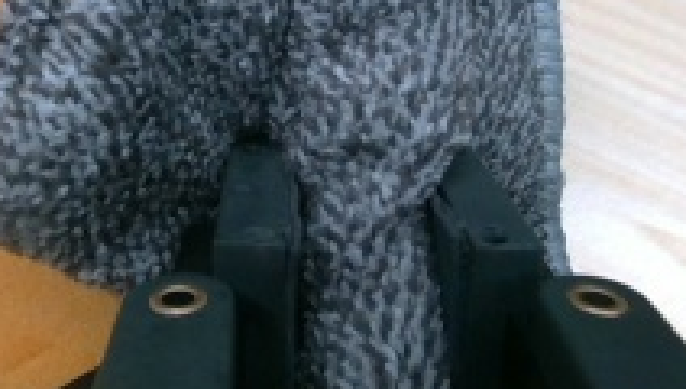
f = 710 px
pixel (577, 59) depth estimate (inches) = 9
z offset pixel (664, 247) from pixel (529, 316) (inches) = 5
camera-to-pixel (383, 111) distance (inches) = 3
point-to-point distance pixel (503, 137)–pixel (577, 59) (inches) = 5
